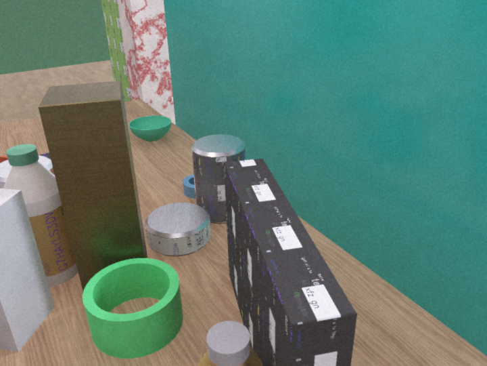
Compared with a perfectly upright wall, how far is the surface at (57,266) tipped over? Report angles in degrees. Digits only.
0
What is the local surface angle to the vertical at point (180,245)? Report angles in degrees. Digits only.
0
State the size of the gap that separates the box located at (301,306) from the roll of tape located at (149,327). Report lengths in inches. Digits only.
2.4
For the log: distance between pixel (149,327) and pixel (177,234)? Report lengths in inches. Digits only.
6.0
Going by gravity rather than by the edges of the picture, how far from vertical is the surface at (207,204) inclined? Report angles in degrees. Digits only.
0
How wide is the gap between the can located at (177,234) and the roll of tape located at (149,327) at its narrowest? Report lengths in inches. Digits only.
2.5
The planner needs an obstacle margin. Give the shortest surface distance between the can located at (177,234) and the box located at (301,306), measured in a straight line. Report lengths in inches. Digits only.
2.4
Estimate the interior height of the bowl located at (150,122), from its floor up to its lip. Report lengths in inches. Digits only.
1.1
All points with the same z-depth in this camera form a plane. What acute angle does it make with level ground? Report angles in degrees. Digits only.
62
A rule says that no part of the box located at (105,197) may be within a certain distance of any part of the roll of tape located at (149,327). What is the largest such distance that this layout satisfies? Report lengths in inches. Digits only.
0.2
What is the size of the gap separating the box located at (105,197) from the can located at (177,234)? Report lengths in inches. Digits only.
0.3
